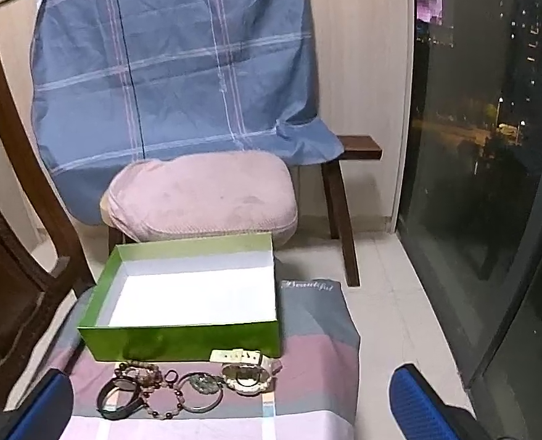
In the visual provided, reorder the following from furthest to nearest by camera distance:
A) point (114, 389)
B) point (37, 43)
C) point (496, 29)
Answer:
point (37, 43) → point (496, 29) → point (114, 389)

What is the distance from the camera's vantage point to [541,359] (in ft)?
1.977

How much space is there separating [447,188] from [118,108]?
42.38 inches

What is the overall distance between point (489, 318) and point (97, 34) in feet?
4.584

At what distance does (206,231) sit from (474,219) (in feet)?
2.421

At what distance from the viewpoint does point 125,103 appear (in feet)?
3.725

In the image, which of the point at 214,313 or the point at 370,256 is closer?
the point at 214,313

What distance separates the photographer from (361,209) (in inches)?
57.91

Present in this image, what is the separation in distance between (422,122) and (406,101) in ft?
0.301

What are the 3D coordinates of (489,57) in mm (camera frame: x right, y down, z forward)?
(554, -422, 780)

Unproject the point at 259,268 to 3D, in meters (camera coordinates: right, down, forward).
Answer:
(-0.019, 0.084, 0.651)

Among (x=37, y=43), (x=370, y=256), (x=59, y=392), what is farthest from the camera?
(x=370, y=256)

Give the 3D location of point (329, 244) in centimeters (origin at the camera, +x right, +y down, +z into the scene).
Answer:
(22.8, 9.4, 146.7)

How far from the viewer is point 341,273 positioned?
4.305 ft

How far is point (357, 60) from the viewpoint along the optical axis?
117.4 cm

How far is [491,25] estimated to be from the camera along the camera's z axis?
735mm

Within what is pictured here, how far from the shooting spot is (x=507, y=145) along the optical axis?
763mm

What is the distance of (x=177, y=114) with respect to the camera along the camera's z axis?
118.2cm

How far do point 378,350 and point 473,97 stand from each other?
2.496ft

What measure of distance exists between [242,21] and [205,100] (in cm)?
28.6

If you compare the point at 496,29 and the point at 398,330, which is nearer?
the point at 496,29

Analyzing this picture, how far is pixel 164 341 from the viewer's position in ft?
1.513
